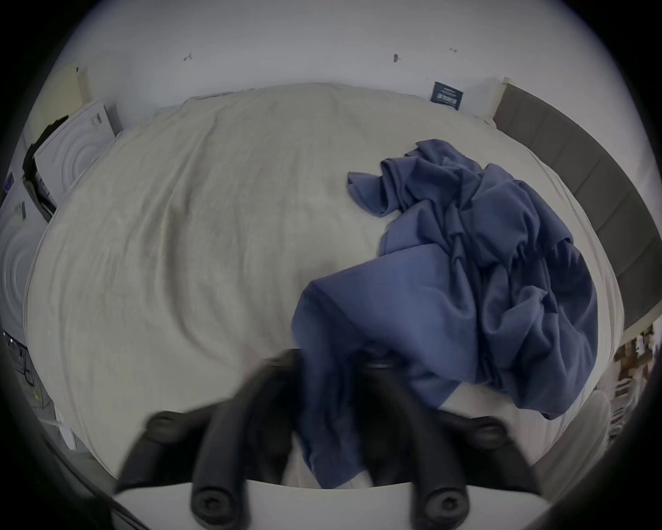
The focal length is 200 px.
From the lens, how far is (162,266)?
12.6 cm

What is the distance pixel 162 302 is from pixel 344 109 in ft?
1.428

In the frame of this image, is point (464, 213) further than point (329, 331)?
Yes

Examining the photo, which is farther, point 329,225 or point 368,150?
point 368,150

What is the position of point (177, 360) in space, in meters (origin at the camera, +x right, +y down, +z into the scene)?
(-0.104, 0.063, 0.095)

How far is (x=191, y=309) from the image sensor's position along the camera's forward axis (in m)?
0.113

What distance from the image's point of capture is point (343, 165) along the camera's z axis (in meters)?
0.200

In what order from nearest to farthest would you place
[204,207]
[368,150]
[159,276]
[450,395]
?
[450,395]
[159,276]
[204,207]
[368,150]

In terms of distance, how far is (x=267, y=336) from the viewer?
0.367 ft

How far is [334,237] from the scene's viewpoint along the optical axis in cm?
15.2

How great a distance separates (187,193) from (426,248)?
0.788 feet

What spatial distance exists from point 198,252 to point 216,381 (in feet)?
0.326

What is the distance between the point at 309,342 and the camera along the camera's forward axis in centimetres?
10.2

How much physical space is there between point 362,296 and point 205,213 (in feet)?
0.521

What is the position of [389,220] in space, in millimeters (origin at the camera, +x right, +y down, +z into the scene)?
(51, -40, 165)

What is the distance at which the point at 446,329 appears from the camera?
10.8 centimetres

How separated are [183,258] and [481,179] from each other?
273mm

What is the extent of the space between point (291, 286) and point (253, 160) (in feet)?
0.547

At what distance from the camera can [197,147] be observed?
0.720 ft

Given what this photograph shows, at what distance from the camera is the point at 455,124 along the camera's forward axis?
39.0cm

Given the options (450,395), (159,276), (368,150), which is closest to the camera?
(450,395)

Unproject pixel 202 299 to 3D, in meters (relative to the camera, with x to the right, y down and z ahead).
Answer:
(-0.091, 0.024, 0.117)

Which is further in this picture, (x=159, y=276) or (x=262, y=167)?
(x=262, y=167)
